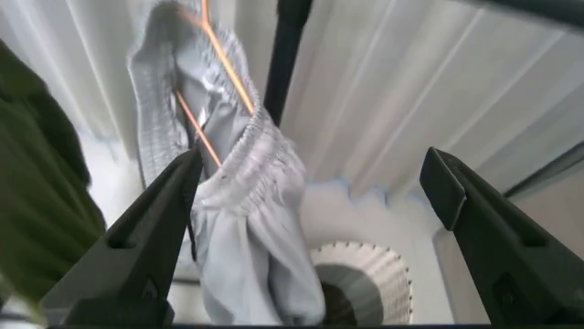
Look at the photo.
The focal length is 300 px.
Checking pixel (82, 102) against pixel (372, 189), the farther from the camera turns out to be pixel (372, 189).
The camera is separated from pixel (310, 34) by 81.5 cm.
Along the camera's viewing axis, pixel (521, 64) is 83.3 cm out.
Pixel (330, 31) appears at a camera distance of 80.8 cm.
